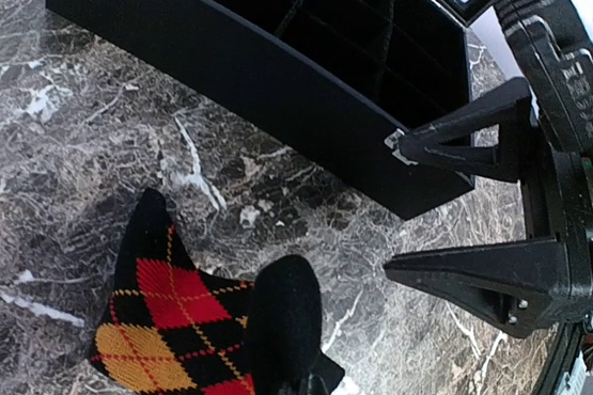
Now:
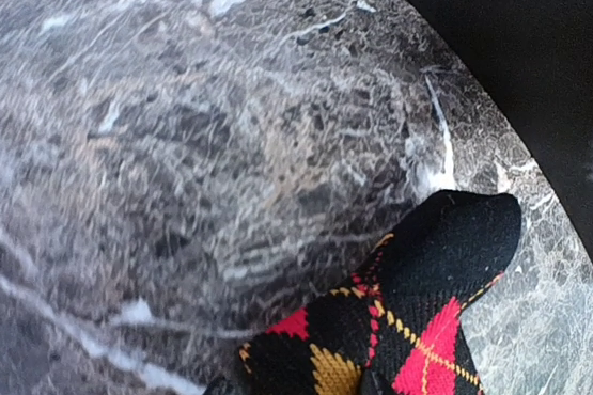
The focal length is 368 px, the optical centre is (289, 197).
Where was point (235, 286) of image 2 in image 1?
[70, 256]
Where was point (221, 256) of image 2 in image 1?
[61, 242]
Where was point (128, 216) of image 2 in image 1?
[16, 231]
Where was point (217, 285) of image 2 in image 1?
[61, 256]
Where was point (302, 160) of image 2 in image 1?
[96, 187]
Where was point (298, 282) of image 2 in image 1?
[102, 249]
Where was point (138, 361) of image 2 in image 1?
[29, 301]
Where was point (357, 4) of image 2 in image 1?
[125, 88]
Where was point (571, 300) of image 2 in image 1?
[361, 239]
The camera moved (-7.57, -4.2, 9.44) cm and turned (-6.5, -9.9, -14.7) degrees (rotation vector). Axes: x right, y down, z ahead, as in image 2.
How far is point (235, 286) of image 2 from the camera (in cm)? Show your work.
Match in image 1: (70, 256)
Lens distortion: too large to triangulate
Depth by eye ~ 10.2 cm
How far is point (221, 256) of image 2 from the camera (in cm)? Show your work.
Match in image 1: (61, 242)
Lens distortion: too large to triangulate
Depth by eye ~ 10.2 cm
